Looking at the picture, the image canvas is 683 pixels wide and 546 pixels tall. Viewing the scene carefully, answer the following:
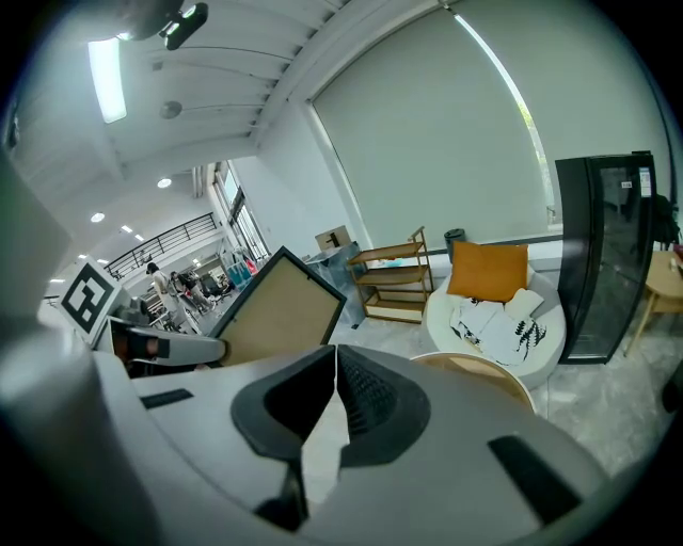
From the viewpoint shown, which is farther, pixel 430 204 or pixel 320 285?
pixel 430 204

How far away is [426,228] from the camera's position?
1403 millimetres

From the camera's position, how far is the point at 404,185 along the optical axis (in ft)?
4.352

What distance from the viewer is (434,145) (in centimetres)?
100.6

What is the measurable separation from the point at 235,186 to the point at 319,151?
3708 millimetres

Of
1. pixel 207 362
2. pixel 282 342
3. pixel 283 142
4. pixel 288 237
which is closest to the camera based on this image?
pixel 207 362

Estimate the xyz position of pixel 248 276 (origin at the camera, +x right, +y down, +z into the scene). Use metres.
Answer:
(-1.944, 0.197, 3.037)

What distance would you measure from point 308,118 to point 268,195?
1418mm

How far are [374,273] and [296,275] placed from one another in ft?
4.576

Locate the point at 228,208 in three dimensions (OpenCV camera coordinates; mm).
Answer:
(-3878, -1996, 4662)

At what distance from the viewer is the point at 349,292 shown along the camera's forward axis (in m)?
1.565

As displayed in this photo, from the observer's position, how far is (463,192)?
1052mm

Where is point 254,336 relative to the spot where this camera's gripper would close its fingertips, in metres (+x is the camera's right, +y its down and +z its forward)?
(-0.110, 0.039, 0.083)

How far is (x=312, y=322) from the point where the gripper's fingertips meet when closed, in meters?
0.155

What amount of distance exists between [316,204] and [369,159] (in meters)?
0.793

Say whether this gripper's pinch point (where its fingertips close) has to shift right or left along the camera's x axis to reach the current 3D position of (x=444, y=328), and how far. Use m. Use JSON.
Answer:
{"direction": "right", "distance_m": 0.631}

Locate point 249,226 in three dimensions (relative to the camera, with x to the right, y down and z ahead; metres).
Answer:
(-2.693, -1.164, 4.199)

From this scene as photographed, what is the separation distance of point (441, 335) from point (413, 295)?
70.2 centimetres

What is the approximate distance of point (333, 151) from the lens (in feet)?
5.160

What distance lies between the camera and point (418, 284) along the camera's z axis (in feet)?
4.879

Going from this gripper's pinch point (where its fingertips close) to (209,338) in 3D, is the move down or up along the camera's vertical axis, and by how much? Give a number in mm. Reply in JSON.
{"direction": "down", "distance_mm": 33}

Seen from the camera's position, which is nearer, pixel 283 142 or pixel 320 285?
pixel 320 285

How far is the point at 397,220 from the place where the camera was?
5.069 ft

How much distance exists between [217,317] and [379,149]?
4133 mm

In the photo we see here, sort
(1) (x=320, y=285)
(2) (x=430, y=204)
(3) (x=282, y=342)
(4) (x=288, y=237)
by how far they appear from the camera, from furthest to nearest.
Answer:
1. (4) (x=288, y=237)
2. (2) (x=430, y=204)
3. (1) (x=320, y=285)
4. (3) (x=282, y=342)

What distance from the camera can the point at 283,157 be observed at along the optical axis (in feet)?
5.895

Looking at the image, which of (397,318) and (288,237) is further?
(288,237)
